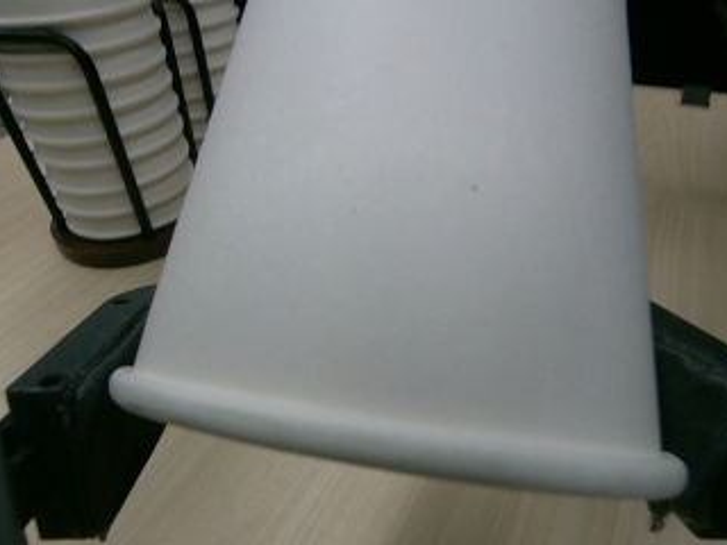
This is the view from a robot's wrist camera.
Distance from camera: which is greater, point <89, 255> or point <721, 171>?
[a] point <89, 255> [b] point <721, 171>
b
Distance from camera: which is greater, point <7, 194> or point <721, 450>?
[a] point <721, 450> [b] point <7, 194>
b
Distance from camera: which is greater, point <60, 355> or point <110, 185>?
[a] point <110, 185> [b] point <60, 355>
a
From this vantage point, how far off is point <539, 82>?
[a] 31.0 cm [b] 3.2 cm [c] 6.9 cm [d] 14.6 cm
c
Please compute the straight-line distance between point <89, 255> and point <721, 450>.
[a] 48.2 cm [b] 29.7 cm
b
Point <539, 82> from point <110, 185>, distance?
[a] 13.6 cm [b] 25.1 cm
b
